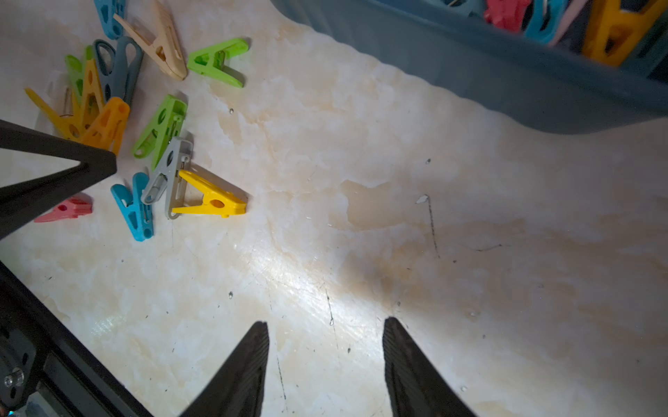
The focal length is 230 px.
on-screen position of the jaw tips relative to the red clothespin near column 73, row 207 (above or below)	below
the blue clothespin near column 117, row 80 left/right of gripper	left
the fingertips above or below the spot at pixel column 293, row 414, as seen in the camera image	above
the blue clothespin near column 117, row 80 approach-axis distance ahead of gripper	14.1 cm
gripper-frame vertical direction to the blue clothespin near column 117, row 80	up
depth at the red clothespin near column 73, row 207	19.8 cm
